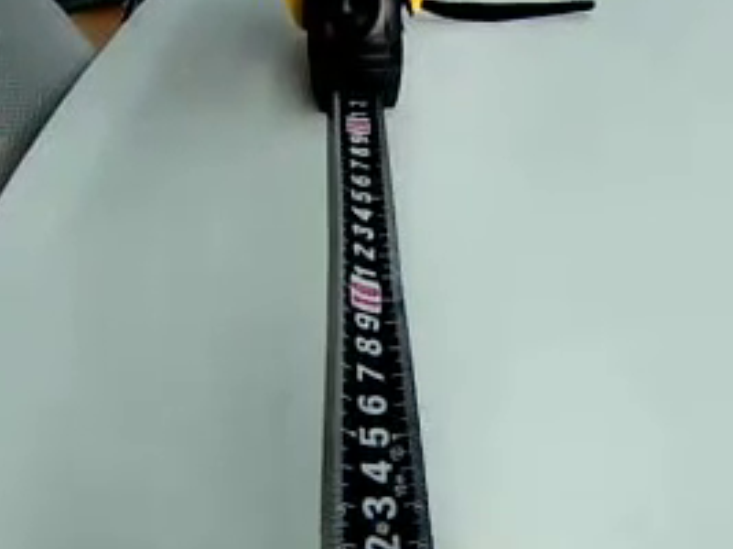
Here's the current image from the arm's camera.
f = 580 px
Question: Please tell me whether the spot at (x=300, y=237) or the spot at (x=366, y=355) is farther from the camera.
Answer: the spot at (x=300, y=237)

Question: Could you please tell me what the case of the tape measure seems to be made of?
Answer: It seems to be made of plastic, perhaps with some rubber.

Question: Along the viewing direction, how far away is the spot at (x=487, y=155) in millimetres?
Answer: about 241 mm

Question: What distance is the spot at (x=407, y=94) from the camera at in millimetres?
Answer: about 280 mm

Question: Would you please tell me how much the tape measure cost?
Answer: I'm afraid the photo can't show what the tape measure cost.

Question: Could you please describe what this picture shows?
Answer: A tape measure with a black and yellow case lies on a pale, smooth surface, with its black tape marked in white numbers pulled out towards the camera.

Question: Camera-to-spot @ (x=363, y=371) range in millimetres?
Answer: about 157 mm

